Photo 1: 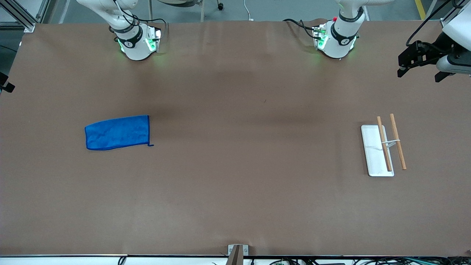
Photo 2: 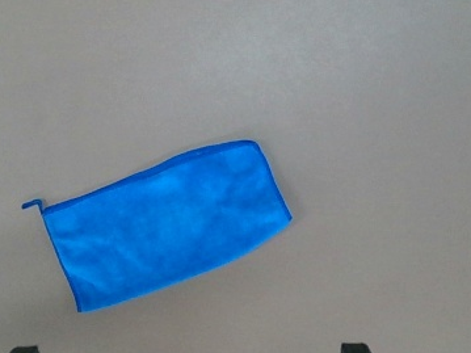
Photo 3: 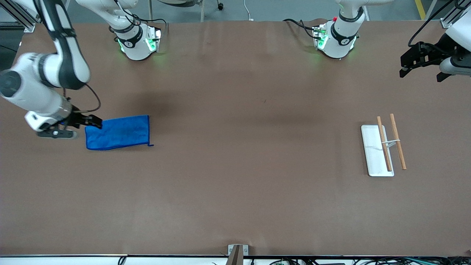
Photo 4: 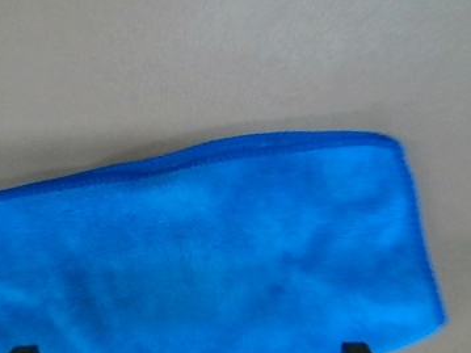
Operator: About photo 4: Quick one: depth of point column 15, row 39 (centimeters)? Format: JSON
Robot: {"answer_cm": 26.3}
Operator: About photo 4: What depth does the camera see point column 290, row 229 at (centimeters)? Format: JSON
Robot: {"answer_cm": 27.6}
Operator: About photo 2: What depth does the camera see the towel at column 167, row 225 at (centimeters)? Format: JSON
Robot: {"answer_cm": 65.0}
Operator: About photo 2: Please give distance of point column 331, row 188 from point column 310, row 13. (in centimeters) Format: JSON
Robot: {"answer_cm": 22.0}
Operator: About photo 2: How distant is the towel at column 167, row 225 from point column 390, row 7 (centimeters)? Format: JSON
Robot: {"answer_cm": 38.9}
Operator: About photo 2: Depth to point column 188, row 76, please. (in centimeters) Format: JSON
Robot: {"answer_cm": 63.4}
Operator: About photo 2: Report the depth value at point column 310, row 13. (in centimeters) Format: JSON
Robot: {"answer_cm": 62.5}
